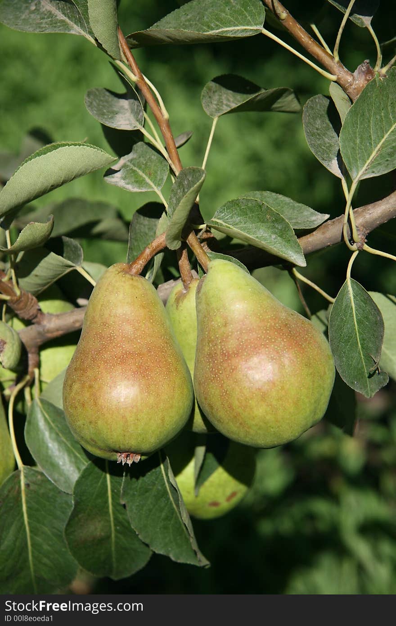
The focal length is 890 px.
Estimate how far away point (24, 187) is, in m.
0.416
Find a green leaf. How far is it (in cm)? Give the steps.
Position in the image: (103, 524)
Edges: (89, 463), (115, 579)
Size in pixels = √((115 − 89)² + (579 − 463)²) = 119 px
Real size ≈ 6.3 cm
Distance from the camera = focal length × real size ÷ size in pixels = 890 × 6.3 ÷ 119 = 47.1 cm
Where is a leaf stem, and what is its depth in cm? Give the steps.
Position in the image: (12, 419)
Edges: (18, 469), (24, 376)
Size in pixels = √((24 − 18)² + (469 − 376)²) = 93 px
Real size ≈ 5.1 cm
Distance from the camera = focal length × real size ÷ size in pixels = 890 × 5.1 ÷ 93 = 48.8 cm
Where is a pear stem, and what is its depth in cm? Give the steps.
Position in the image: (147, 254)
Edges: (130, 273), (164, 233)
Size in pixels = √((164 − 130)² + (273 − 233)²) = 52 px
Real size ≈ 2.6 cm
Distance from the camera = focal length × real size ÷ size in pixels = 890 × 2.6 ÷ 52 = 44.5 cm
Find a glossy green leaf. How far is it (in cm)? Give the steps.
Position in the image: (164, 506)
Edges: (137, 464), (191, 564)
Size in pixels = √((191 − 137)² + (564 − 464)²) = 114 px
Real size ≈ 5.9 cm
Distance from the camera = focal length × real size ÷ size in pixels = 890 × 5.9 ÷ 114 = 46.1 cm
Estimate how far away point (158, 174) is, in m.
0.458
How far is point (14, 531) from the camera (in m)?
0.480
